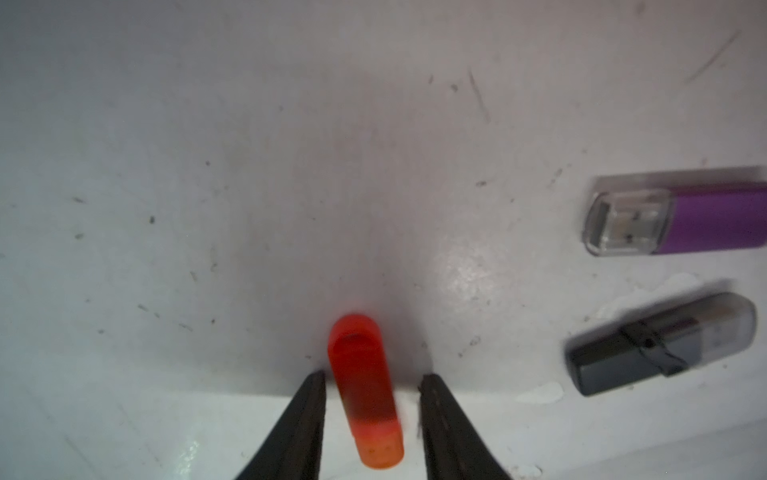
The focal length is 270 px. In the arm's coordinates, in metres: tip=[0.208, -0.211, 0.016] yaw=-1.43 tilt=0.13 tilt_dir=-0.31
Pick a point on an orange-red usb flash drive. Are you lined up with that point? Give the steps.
Orange-red usb flash drive: at (362, 386)
Going straight down, the gripper lands at: (378, 389)
Gap right in the picture ≈ -0.006 m
Gap up in the picture ≈ 0.010 m
Picture right, in the arm's axes = (cos(yaw), sin(yaw)) = (cos(-1.43), sin(-1.43)) = (0.140, -0.990)
Picture up, in the arm's axes = (-sin(yaw), cos(yaw)) = (0.990, 0.140)
Move = gap right · picture right + gap up · picture up = -0.006 · (0.140, -0.990) + 0.010 · (0.990, 0.140) = (0.009, 0.007) m
Goal = tip + move = (0.208, -0.211) + (0.009, 0.007) = (0.217, -0.204) m
Length of the move = √(0.009² + 0.007²) = 0.011 m
Lined up (within 0.02 m)? 0.011 < 0.02, so yes
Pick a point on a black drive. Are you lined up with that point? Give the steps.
Black drive: at (647, 353)
Going straight down, the gripper lands at: (378, 389)
Gap right in the picture ≈ 0.084 m
Gap up in the picture ≈ 0.017 m
Picture right, in the arm's axes = (cos(yaw), sin(yaw)) = (cos(-1.43), sin(-1.43)) = (0.140, -0.990)
Picture up, in the arm's axes = (-sin(yaw), cos(yaw)) = (0.990, 0.140)
Move = gap right · picture right + gap up · picture up = 0.084 · (0.140, -0.990) + 0.017 · (0.990, 0.140) = (0.029, -0.081) m
Goal = tip + move = (0.208, -0.211) + (0.029, -0.081) = (0.237, -0.292) m
Length of the move = √(0.029² + (-0.081)²) = 0.086 m
Lined up (within 0.02 m)? 0.086 ≥ 0.02, so no
